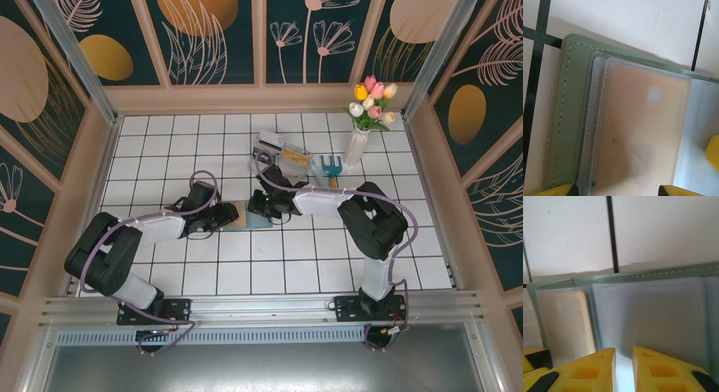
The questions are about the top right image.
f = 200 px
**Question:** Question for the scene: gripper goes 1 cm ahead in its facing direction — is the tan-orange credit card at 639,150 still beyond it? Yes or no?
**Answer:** Yes.

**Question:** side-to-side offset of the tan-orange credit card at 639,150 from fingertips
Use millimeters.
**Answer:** 11 mm to the right.

